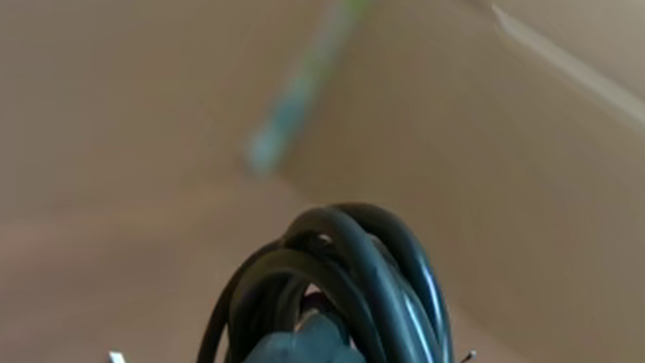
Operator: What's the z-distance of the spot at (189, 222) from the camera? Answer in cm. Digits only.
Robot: 90.8
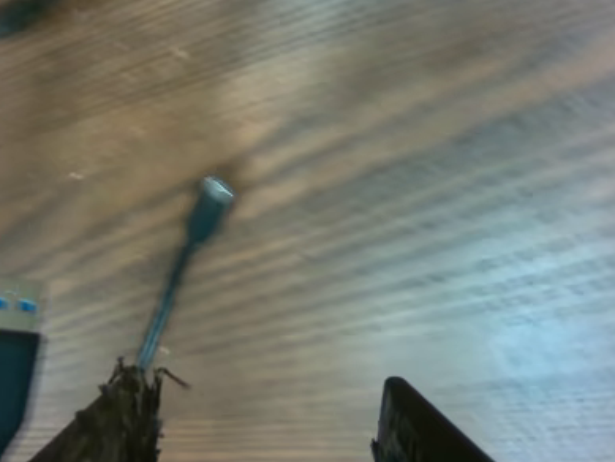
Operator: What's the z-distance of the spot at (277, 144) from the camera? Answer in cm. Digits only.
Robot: 17.0
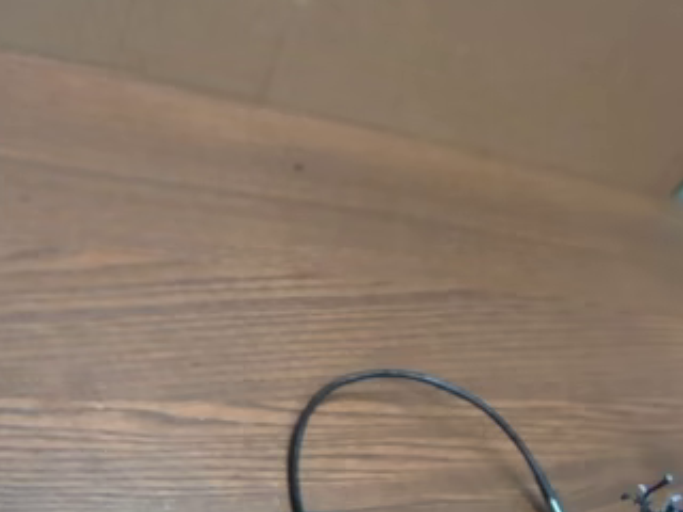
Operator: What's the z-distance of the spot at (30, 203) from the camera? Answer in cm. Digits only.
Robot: 44.7
